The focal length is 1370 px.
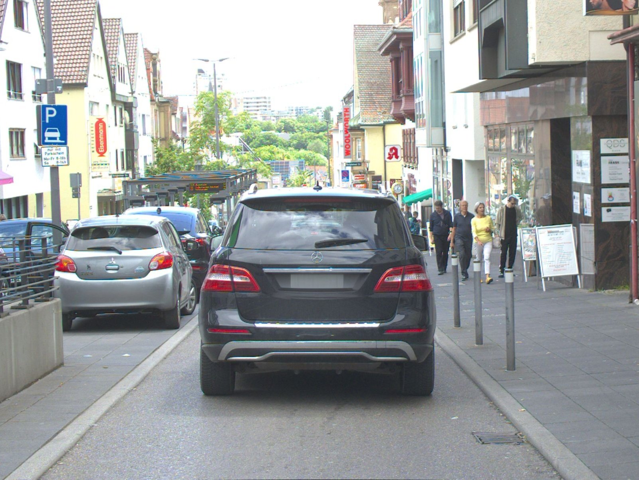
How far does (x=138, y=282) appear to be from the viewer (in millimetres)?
17260

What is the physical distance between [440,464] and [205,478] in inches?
58.6

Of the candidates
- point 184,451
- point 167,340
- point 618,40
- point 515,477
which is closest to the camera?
point 515,477

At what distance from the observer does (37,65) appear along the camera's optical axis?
57304 millimetres

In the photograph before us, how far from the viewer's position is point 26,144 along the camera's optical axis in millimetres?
55230

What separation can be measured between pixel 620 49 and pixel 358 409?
1258 centimetres

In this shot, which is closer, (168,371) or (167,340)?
(168,371)

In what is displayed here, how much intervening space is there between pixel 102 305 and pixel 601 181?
902 centimetres

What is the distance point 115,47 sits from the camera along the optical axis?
79582 millimetres

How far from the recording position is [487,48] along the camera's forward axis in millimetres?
29673

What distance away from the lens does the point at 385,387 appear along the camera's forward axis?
11987mm

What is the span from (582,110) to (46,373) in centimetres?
1346

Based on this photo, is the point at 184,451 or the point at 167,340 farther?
the point at 167,340

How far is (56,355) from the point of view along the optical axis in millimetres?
12615

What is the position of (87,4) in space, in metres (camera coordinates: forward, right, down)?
(77.21, -13.10, -13.19)

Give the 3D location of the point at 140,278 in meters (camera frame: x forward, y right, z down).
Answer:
(17.28, -2.26, 0.48)

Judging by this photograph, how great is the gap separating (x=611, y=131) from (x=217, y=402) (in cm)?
1243

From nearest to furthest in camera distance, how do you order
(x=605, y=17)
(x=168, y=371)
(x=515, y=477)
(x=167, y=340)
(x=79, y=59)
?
1. (x=515, y=477)
2. (x=168, y=371)
3. (x=167, y=340)
4. (x=605, y=17)
5. (x=79, y=59)

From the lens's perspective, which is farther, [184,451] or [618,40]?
[618,40]

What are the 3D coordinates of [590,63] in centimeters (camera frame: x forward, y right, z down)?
(2175, 432, -279)

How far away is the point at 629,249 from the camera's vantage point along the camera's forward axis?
72.0 ft

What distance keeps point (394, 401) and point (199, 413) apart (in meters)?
1.64

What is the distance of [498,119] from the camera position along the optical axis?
1352 inches
